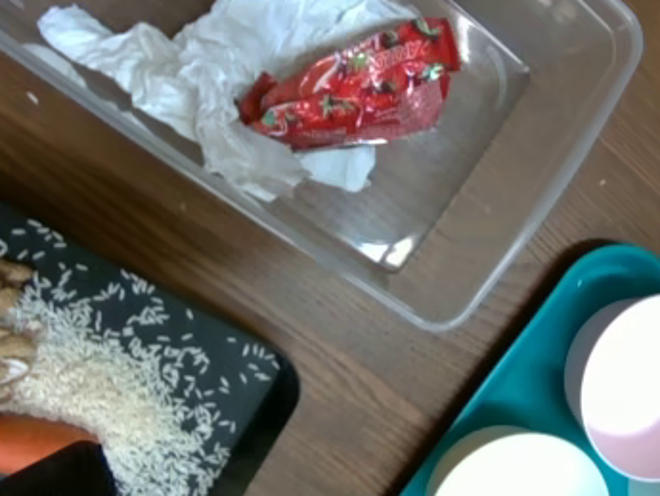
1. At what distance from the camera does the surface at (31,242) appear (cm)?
35.6 cm
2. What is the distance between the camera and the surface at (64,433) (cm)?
35.6 cm
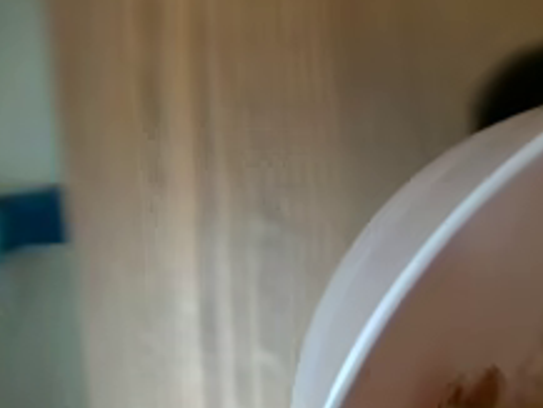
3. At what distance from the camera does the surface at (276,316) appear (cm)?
35.8 cm
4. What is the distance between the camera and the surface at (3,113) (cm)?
135.7 cm
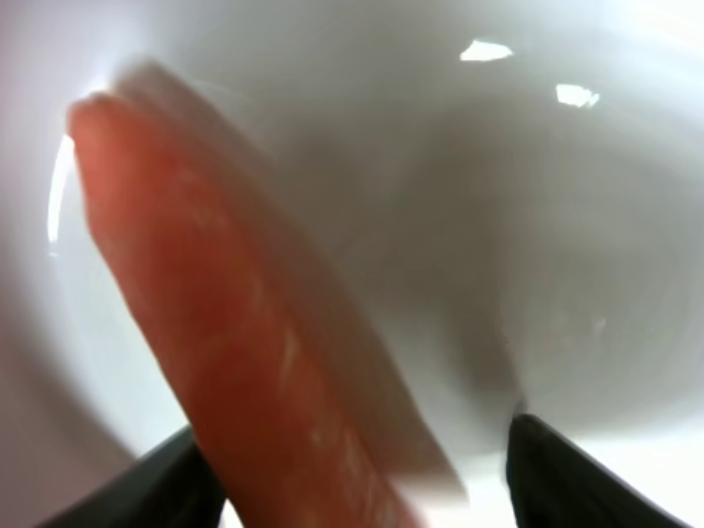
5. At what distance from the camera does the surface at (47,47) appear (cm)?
6.3 cm
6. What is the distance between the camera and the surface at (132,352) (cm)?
8.8 cm
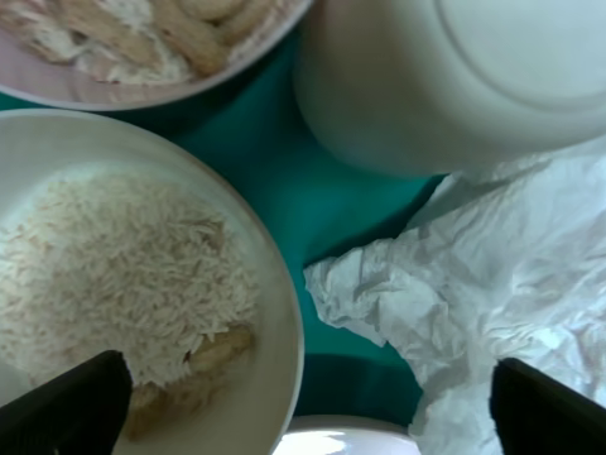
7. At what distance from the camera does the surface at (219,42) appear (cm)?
11.2 cm
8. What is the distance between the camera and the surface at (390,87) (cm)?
7.6 cm
